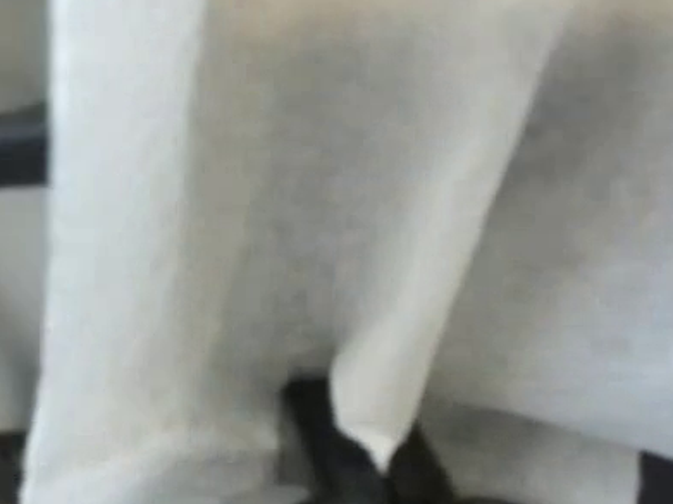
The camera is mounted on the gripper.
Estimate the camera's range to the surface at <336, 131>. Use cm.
15

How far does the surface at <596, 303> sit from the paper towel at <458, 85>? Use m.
0.04

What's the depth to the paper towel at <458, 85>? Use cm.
15

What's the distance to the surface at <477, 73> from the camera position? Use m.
0.15

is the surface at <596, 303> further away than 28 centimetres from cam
no

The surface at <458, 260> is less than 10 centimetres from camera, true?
no

